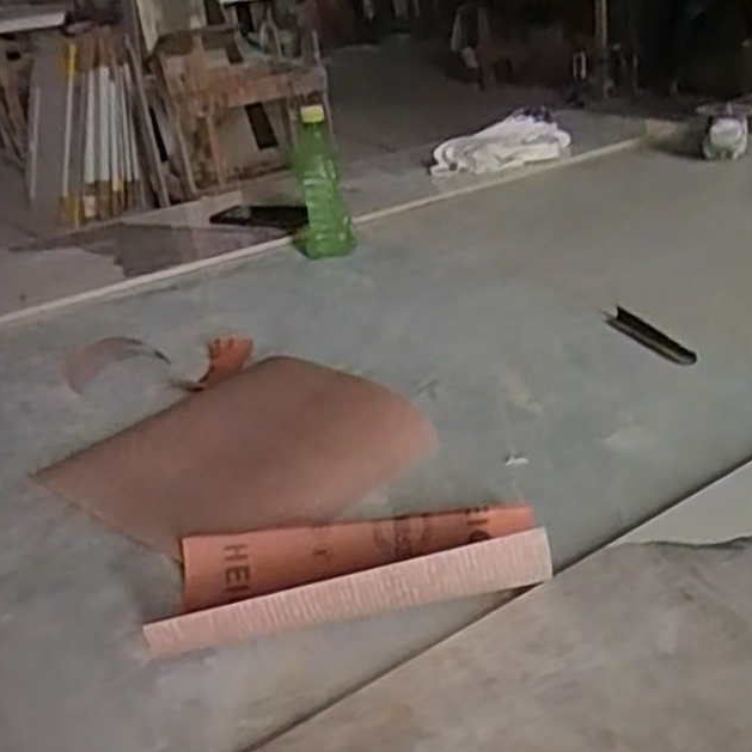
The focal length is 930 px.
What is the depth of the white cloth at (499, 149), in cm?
155.2
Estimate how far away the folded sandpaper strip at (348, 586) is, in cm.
59.2
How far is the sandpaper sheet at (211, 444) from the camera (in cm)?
76.3
